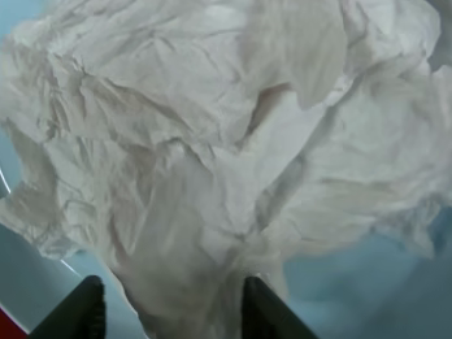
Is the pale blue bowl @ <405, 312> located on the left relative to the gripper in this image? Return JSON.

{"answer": false}

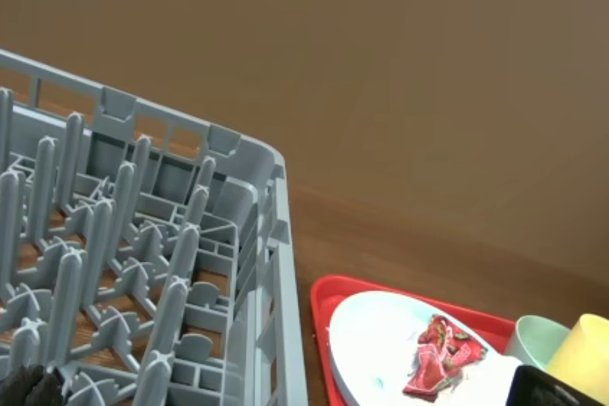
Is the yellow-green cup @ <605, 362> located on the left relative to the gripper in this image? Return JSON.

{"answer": false}

